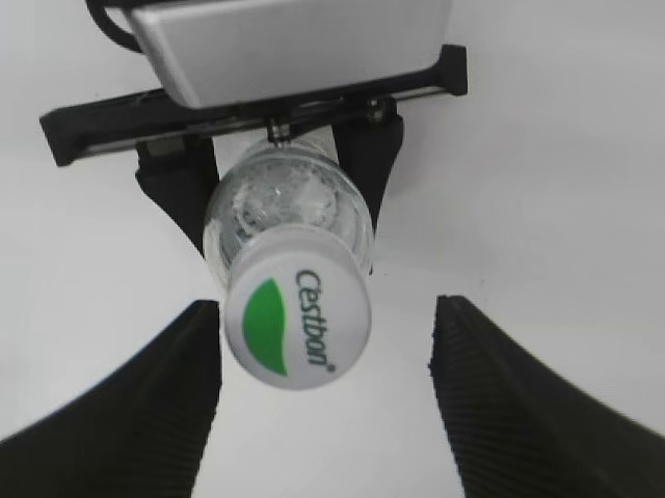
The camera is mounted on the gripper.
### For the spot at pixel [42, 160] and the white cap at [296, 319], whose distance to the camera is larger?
spot at pixel [42, 160]

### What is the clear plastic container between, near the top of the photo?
Two black finger-like parts

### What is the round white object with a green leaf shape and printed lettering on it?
It is the cap of a bottle.

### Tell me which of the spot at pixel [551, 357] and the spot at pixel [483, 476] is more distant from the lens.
spot at pixel [551, 357]

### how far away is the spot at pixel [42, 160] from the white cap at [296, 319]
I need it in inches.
8.8

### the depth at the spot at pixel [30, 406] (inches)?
11.5

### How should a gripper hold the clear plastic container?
Grip it gently around the sides so the thin plastic isn't crushed.

